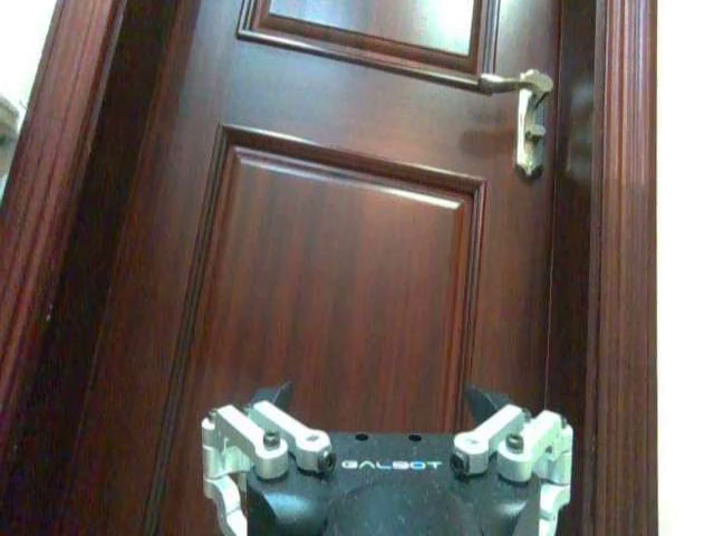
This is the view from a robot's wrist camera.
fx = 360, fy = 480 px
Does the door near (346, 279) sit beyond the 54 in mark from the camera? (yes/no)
no
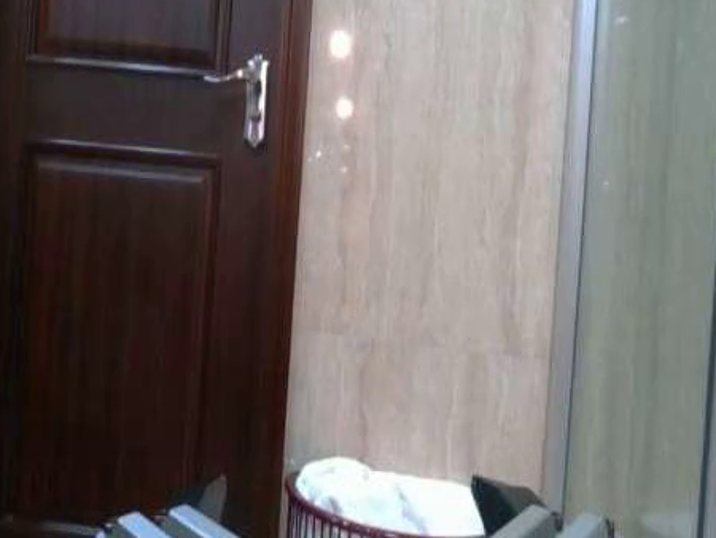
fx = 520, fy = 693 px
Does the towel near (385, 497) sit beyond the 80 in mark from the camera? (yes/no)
no
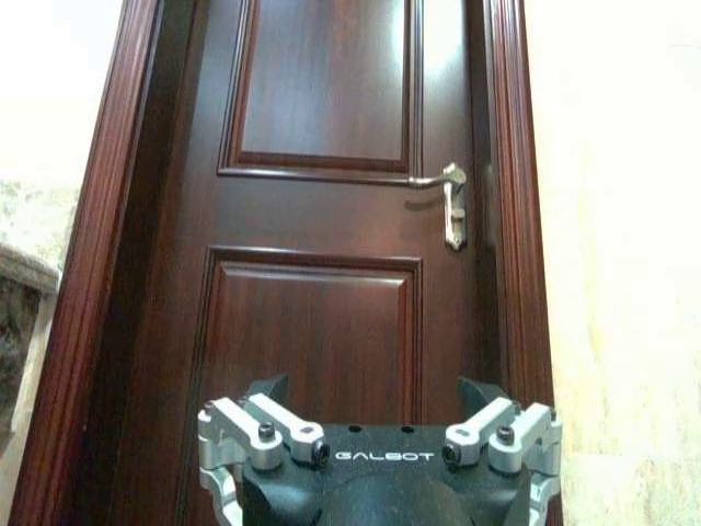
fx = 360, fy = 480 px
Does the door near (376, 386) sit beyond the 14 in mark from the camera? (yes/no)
yes
